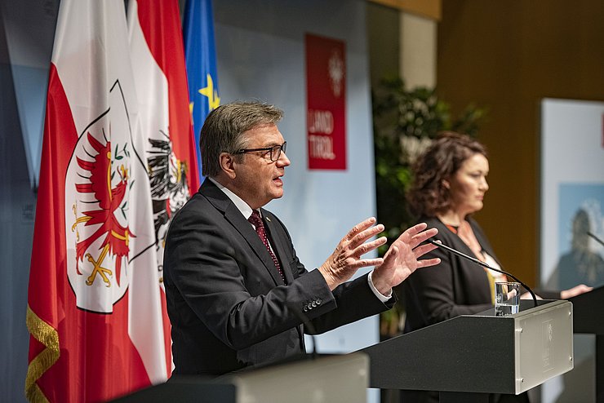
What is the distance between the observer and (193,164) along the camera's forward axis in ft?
25.3

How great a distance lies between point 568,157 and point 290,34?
253 cm

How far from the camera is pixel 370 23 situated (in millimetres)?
13375

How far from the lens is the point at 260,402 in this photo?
9.91ft

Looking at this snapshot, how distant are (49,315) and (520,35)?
8.03 meters

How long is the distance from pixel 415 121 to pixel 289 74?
220cm

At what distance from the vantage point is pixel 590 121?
12.3m

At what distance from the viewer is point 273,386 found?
308 cm

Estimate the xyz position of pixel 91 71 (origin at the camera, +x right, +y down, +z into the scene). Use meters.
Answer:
(-0.82, -0.51, 6.80)

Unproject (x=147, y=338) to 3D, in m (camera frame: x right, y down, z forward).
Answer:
(-0.62, 0.55, 7.04)

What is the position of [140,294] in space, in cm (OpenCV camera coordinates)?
(-66, 38, 712)

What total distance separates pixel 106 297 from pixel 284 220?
3576mm

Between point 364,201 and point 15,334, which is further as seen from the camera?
point 364,201

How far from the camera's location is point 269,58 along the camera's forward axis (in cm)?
1020

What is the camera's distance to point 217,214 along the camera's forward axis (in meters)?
5.09

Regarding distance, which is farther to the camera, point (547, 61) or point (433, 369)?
point (547, 61)

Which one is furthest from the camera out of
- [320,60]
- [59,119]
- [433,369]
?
[320,60]

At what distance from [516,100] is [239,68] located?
4.45 m

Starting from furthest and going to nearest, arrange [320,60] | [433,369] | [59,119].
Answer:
[320,60], [59,119], [433,369]

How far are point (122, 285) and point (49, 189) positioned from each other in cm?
68

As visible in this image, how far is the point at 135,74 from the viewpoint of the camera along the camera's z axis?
743 cm

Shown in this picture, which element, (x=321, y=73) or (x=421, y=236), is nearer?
(x=421, y=236)

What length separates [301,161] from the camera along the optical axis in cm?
1055
